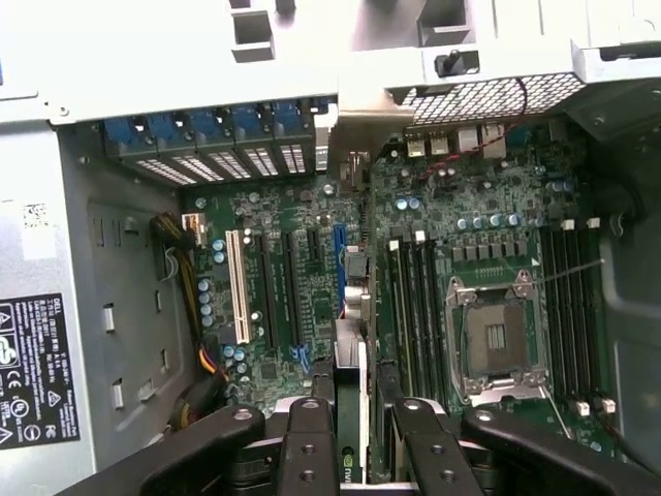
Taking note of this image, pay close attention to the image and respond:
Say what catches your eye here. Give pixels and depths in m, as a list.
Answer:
- motherboard [440,212]: 0.321 m
- gpu [350,404]: 0.135 m

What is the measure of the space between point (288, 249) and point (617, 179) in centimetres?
25.0

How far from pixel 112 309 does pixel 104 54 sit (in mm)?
247

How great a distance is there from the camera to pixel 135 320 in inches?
9.00

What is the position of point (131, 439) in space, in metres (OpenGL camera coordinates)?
(-0.102, -0.096, -0.207)

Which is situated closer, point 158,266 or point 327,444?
point 327,444

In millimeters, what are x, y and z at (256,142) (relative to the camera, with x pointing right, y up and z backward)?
(-38, 59, -215)

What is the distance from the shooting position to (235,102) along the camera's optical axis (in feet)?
0.557

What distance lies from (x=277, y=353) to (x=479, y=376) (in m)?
0.161

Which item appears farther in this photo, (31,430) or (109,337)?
(109,337)

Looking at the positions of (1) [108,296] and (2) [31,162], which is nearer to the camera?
(2) [31,162]

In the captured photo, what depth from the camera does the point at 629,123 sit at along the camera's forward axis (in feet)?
0.802

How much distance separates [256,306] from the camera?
319mm

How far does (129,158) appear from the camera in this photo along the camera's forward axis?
0.216 m

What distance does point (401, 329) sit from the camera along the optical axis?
1.051ft

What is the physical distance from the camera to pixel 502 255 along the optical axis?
1.055 feet

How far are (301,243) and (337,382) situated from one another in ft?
0.624

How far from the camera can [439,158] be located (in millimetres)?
318
